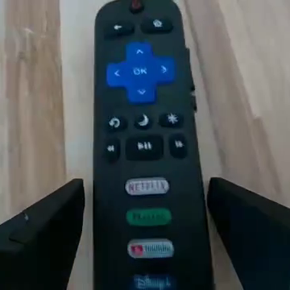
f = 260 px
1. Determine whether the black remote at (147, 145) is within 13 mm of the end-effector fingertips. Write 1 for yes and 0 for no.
0
